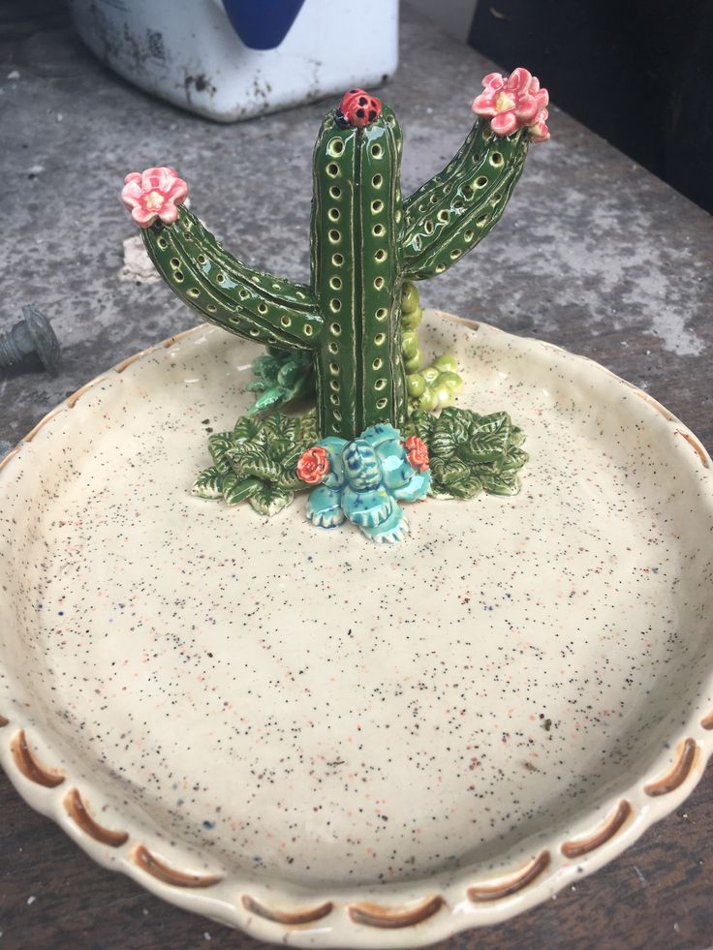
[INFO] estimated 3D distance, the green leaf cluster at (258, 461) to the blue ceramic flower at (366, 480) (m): 0.036
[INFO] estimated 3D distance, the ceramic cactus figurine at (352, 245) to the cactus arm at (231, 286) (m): 0.037
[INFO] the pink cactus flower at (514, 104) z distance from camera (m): 0.388
